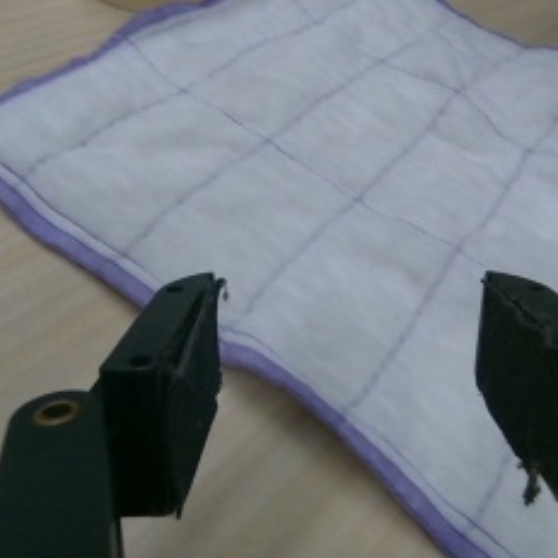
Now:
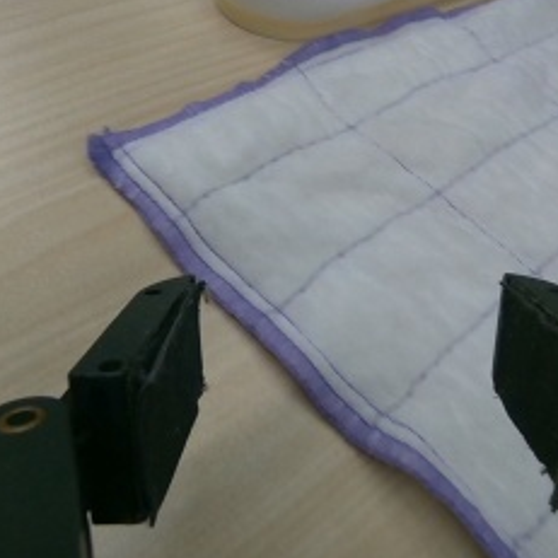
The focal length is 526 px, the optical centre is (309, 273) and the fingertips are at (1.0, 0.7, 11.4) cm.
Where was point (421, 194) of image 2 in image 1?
[252, 143]
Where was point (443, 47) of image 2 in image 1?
[267, 13]
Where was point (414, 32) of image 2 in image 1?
[240, 2]
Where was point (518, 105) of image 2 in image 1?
[336, 59]
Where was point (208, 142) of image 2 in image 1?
[41, 114]
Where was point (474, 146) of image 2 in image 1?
[299, 98]
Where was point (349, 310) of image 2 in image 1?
[189, 246]
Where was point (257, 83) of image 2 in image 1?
[89, 57]
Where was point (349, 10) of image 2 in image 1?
out of view
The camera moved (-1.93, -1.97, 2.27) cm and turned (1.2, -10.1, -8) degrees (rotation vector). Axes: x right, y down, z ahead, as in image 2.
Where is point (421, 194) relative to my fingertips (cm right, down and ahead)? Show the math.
In image 1: (252, 143)
Lens distortion: small
With the camera's turn undone = (252, 143) rotated by (-1.2, 10.1, 8) degrees = (363, 155)
Parallax in x = 363 - 421 = -58 px
Pixels from centre = 363 - 309 = 54 px
Depth = (focal length * move right - pixels from centre * move ahead) / parallax = (526 * (-1.93) - 54 * 2.27) / (-58) = (-1015.18 - 122.58) / (-58) = -1137.76 / (-58) = 19.6 cm
Right of the camera = (x - centre x) * depth / focal length = (421 - 309) * 19.6 / 526 = 4.2 cm
Down from the camera = (y - centre y) * depth / focal length = (194 - 273) * 19.6 / 526 = -2.9 cm
Offset = (right, down, depth) - fingertips = (4.2, -2.9, 19.6) - (1.0, 0.7, 11.4) = (3.2, -3.6, 8.2) cm
Is that point where the fingertips would close? no
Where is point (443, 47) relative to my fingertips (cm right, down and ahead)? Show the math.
In image 1: (267, 13)
Lens distortion: small
With the camera's turn undone = (267, 13) rotated by (-1.2, 10.1, 8) degrees = (395, 28)
Parallax in x = 395 - 443 = -48 px
Pixels from centre = 395 - 309 = 86 px
Depth = (focal length * move right - pixels from centre * move ahead) / parallax = (526 * (-1.93) - 86 * 2.27) / (-48) = (-1015.18 - 195.22) / (-48) = -1210.4 / (-48) = 25.2 cm
Right of the camera = (x - centre x) * depth / focal length = (443 - 309) * 25.2 / 526 = 6.4 cm
Down from the camera = (y - centre y) * depth / focal length = (47 - 273) * 25.2 / 526 = -10.8 cm
Offset = (right, down, depth) - fingertips = (6.4, -10.8, 25.2) - (1.0, 0.7, 11.4) = (5.4, -11.5, 13.8) cm
Is that point where the fingertips would close? no
